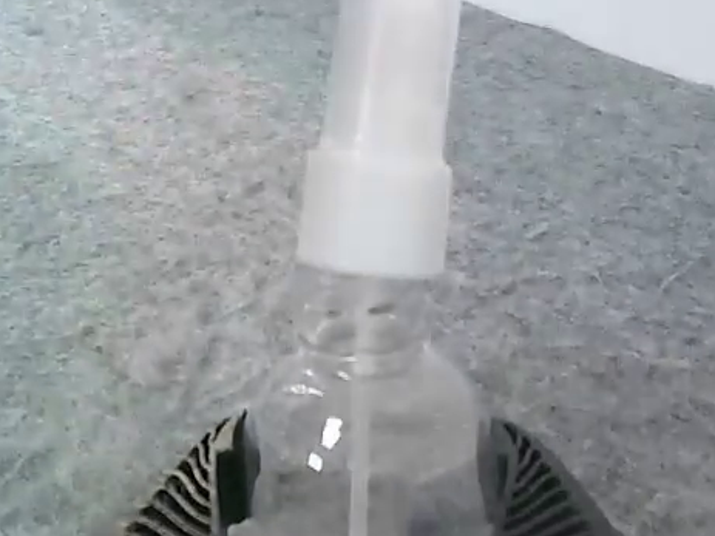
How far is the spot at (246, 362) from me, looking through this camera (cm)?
25.9 centimeters

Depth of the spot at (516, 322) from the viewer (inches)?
10.6 inches

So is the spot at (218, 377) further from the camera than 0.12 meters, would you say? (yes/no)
Yes

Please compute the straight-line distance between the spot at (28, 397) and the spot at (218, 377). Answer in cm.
6.5 centimeters

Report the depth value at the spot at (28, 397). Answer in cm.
25.0 centimeters

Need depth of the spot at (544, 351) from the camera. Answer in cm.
25.8 centimeters

